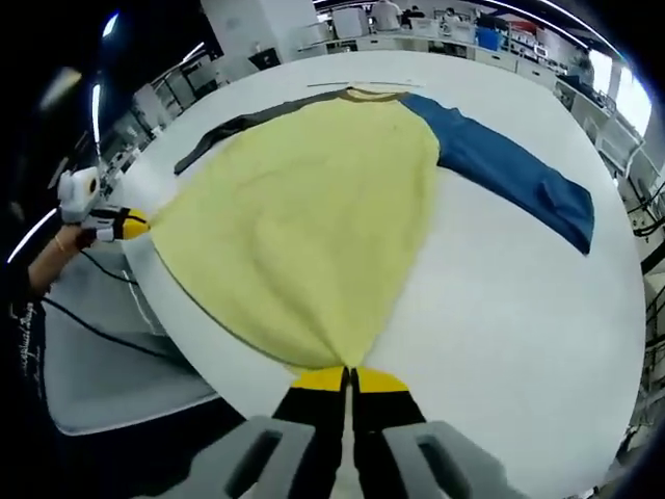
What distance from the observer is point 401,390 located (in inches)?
3.17

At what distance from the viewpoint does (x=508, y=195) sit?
0.164 meters

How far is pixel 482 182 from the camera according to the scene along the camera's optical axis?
177 millimetres

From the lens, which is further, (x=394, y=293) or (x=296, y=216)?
(x=296, y=216)

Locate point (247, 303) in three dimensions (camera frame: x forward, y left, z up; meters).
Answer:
(0.162, 0.076, -0.031)

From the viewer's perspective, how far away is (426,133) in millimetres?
221

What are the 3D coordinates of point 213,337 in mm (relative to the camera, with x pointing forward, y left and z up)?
(162, 115, -65)

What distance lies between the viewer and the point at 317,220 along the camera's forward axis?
0.185 metres

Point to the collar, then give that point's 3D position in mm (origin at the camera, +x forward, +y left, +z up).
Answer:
(374, 95), at (303, -56, 304)

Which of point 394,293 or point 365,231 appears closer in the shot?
point 394,293

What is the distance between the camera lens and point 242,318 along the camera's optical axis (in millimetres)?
158

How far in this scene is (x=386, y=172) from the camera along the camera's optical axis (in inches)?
7.96

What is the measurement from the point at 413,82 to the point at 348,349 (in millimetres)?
506

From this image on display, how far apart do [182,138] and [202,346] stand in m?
0.793

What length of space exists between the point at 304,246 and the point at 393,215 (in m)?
0.077

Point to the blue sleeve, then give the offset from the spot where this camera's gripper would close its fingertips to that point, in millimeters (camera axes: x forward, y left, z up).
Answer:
(520, 172), offset (46, -192, 162)

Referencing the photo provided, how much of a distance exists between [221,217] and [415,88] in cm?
41.4

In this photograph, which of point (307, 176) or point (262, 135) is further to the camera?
point (262, 135)

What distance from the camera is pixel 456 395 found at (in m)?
0.108
